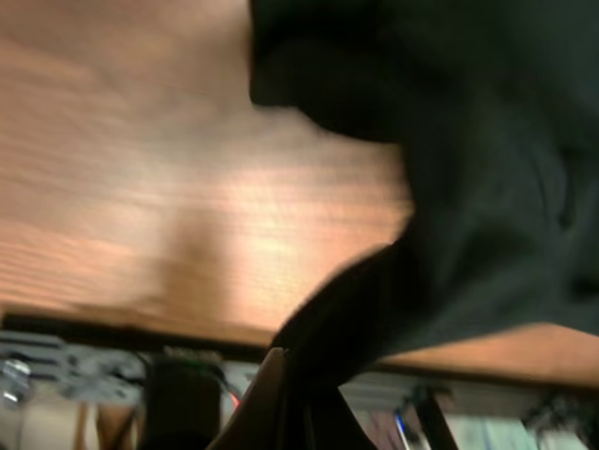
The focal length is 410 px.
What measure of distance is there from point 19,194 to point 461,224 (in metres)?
0.31

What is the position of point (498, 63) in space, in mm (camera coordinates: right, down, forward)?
(122, -99, 248)

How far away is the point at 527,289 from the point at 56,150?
0.38 m

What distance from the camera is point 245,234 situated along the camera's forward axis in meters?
0.31

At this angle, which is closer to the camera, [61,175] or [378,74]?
[378,74]

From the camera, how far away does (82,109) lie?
9.61 inches

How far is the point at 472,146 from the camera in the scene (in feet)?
0.90

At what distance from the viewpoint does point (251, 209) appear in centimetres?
29.6

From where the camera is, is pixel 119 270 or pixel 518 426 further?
pixel 518 426

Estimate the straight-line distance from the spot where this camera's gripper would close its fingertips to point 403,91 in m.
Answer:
0.20

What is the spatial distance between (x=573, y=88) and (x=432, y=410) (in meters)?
0.33

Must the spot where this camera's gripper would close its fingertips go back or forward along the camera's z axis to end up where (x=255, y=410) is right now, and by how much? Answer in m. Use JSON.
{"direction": "back", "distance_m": 0.031}

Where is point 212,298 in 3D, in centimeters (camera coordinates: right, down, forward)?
(-7.2, 6.0, 33.6)

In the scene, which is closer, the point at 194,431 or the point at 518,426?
the point at 194,431

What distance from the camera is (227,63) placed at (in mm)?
240

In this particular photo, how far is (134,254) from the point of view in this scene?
30.4cm

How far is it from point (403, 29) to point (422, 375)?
1.101 ft

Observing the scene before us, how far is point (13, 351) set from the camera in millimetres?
316

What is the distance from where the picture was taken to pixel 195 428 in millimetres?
293

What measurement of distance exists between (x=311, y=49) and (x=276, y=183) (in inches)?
3.65

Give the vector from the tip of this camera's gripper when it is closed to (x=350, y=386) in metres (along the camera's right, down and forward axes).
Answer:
(0.052, 0.127, 0.308)

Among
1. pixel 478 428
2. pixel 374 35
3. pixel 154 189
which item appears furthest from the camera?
pixel 478 428

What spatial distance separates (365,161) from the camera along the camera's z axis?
11.22 inches

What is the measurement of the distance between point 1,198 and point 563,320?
1.607 ft

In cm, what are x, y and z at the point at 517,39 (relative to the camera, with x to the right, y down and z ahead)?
(13.0, -11.1, 24.0)

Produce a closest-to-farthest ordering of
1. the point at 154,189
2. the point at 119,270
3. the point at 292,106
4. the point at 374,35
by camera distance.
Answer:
the point at 374,35, the point at 292,106, the point at 154,189, the point at 119,270

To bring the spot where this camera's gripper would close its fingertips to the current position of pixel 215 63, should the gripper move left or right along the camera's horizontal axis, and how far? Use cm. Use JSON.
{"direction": "left", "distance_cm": 4.9}
